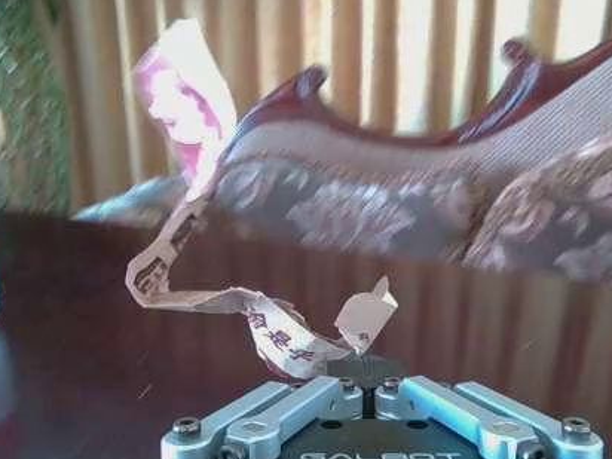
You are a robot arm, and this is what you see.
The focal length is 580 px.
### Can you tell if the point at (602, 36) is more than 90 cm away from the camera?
yes

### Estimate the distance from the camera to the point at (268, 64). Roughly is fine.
I'd say 231 cm.

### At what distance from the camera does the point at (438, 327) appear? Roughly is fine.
Approximately 37 cm.

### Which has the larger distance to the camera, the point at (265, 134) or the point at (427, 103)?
I think the point at (427, 103).

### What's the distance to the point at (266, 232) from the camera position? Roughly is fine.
Around 150 cm.

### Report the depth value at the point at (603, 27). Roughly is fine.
The depth is 177 cm.

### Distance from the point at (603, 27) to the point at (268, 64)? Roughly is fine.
Roughly 121 cm in a straight line.

